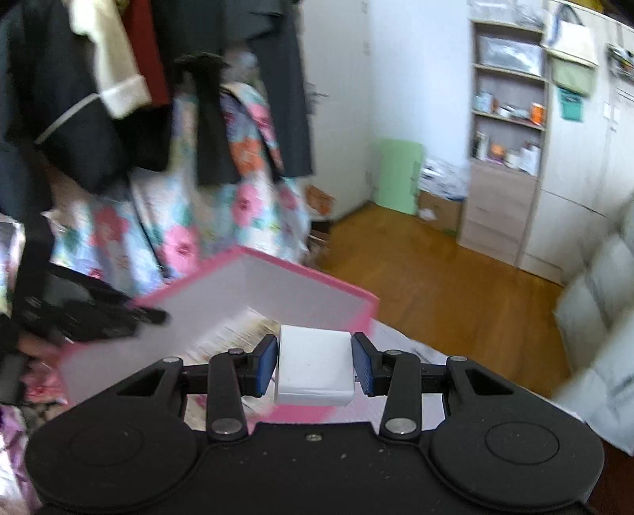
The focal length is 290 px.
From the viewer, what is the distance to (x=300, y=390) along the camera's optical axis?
0.381 feet

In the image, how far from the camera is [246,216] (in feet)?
3.69

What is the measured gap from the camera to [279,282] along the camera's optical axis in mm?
376

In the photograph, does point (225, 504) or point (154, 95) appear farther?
point (154, 95)

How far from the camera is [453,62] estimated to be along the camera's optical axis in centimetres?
143.9

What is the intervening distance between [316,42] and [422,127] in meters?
1.00

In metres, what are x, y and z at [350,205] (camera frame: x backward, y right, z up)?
(-2.294, 0.295, 0.558)

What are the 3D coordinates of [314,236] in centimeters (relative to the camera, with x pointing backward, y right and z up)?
(-166.1, 0.6, 22.2)

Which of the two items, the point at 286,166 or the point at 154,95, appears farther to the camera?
the point at 286,166

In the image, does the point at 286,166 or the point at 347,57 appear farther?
the point at 347,57

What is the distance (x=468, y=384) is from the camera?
71 millimetres

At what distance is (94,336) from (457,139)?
2.21 metres

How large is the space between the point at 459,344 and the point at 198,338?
1.16 meters

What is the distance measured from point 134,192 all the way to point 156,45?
0.43 m

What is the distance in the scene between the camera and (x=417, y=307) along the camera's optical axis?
140.2 centimetres

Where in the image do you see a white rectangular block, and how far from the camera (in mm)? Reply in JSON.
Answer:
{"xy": [315, 367], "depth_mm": 123}

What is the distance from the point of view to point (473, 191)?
1.63 m

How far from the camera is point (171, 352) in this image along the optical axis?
1.135 feet
